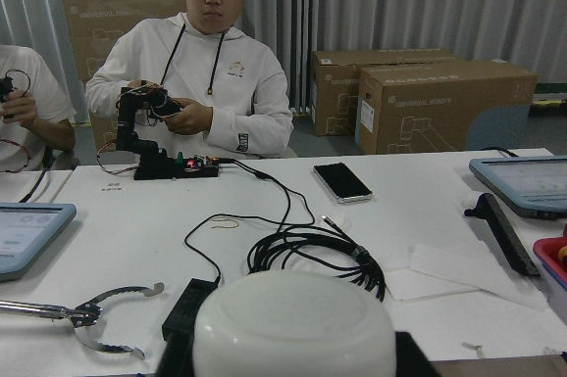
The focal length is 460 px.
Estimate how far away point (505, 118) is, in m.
2.65
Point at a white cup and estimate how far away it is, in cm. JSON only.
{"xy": [293, 350], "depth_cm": 11.2}
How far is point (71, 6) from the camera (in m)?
2.54
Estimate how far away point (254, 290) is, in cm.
14.2
